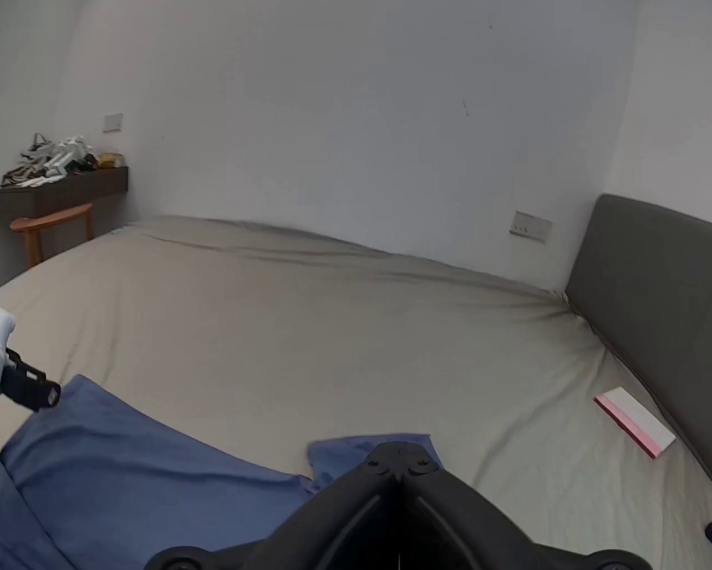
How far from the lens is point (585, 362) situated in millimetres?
702

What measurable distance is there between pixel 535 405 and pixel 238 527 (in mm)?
562

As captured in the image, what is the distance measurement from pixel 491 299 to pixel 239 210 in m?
1.130

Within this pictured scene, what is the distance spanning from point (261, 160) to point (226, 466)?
122.6 cm

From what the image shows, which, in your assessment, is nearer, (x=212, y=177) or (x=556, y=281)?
(x=556, y=281)

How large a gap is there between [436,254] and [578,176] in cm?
71.7

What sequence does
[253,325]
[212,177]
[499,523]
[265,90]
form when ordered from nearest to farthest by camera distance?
[499,523]
[253,325]
[265,90]
[212,177]

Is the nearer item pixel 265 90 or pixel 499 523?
pixel 499 523

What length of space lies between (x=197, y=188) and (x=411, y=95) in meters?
1.036

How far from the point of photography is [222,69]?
1.148 m

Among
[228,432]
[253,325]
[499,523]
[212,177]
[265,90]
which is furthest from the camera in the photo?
[212,177]

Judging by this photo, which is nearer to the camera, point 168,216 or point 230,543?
point 230,543

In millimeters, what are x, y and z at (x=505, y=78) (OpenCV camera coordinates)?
(550, -836, 983)

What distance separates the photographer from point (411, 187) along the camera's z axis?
47.89 inches

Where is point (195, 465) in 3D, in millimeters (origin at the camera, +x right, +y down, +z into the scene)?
(-222, 228, 340)

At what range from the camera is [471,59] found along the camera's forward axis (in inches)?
38.71

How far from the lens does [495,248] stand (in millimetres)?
1237

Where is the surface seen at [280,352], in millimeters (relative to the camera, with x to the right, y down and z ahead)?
(-150, 128, 599)

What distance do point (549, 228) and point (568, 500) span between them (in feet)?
3.737

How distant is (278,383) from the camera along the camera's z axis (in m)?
0.519

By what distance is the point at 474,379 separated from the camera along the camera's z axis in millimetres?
594

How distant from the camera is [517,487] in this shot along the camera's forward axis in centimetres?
35.3

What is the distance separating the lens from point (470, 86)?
1028 millimetres
